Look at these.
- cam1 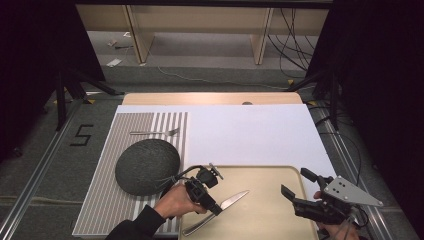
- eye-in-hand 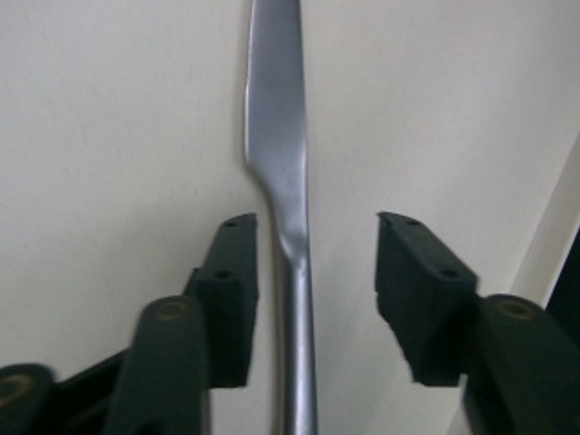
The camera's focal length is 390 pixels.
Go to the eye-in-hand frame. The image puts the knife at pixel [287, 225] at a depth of 13.3 centimeters.
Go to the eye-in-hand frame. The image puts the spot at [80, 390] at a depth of 6.0 centimeters.
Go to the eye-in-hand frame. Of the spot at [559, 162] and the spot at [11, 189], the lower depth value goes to the spot at [11, 189].
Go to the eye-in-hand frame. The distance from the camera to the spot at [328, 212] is 14.2 centimeters.
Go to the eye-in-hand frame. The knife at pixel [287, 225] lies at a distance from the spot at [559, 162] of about 14.9 centimeters.
